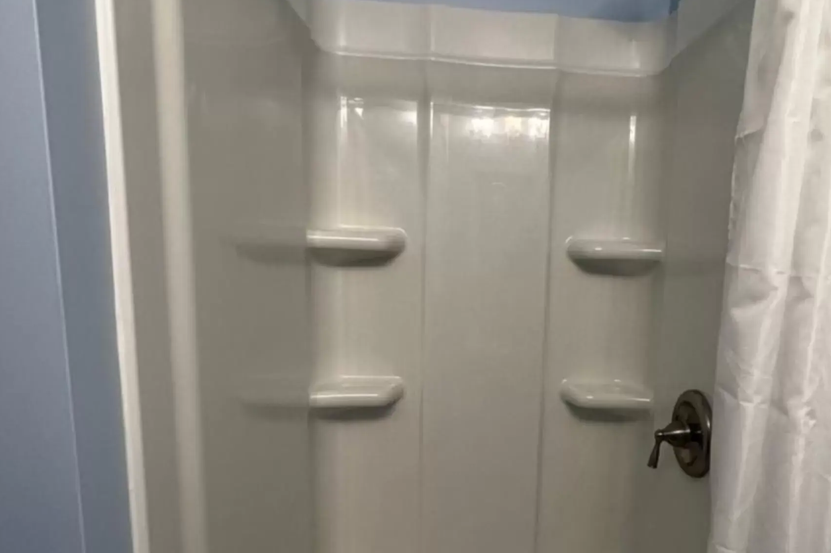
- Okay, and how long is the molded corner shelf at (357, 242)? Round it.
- around 0.2 m
